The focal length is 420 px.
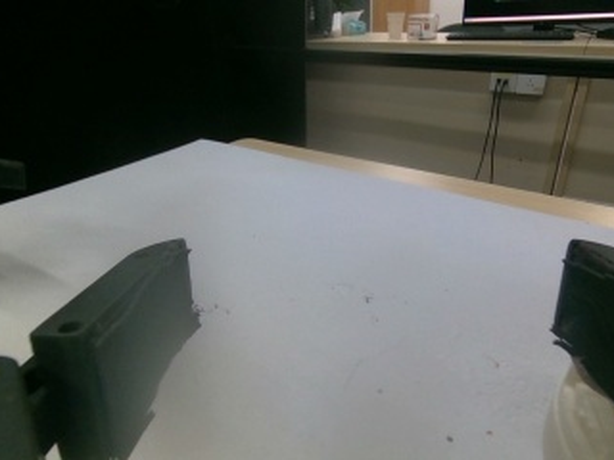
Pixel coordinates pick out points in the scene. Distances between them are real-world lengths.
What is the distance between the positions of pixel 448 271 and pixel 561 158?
126.3cm

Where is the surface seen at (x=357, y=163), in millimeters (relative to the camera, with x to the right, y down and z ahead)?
(79, -102, 638)

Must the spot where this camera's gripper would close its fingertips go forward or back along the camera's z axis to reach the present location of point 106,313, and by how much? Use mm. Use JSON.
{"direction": "back", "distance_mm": 46}

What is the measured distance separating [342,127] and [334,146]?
99mm

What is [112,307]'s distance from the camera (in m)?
0.067

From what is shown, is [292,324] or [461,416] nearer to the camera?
[461,416]

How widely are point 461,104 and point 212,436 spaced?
1.482m

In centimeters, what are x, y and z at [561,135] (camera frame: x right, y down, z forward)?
(83.7, -31.3, 131.2)

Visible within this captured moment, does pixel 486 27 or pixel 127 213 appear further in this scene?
pixel 486 27

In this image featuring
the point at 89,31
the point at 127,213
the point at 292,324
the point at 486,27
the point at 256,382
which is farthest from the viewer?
the point at 486,27

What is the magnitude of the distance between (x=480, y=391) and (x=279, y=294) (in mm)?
164

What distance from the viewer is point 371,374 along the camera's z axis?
25.6cm

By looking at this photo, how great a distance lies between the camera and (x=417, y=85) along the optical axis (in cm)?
152.3

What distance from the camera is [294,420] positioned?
0.761ft

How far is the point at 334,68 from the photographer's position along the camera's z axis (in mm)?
1694

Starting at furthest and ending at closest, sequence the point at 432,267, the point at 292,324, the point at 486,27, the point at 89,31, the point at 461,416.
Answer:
the point at 486,27
the point at 89,31
the point at 432,267
the point at 292,324
the point at 461,416

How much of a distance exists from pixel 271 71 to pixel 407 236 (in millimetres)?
1191

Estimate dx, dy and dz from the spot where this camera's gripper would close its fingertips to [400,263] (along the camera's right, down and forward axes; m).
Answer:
(0.065, 0.023, 0.250)

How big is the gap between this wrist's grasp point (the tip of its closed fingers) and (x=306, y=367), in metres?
0.175

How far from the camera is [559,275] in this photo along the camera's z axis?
337 millimetres

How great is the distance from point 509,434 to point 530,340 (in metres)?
0.079

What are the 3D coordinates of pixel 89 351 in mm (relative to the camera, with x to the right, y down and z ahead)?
(-31, 17, 61)

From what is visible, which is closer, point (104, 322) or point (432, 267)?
point (104, 322)

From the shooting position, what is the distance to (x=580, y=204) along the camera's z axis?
0.481 metres

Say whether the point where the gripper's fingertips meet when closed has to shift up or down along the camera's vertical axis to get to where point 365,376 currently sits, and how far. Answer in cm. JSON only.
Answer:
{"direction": "down", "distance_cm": 8.4}

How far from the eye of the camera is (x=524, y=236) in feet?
1.273

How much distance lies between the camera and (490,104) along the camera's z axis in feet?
4.586
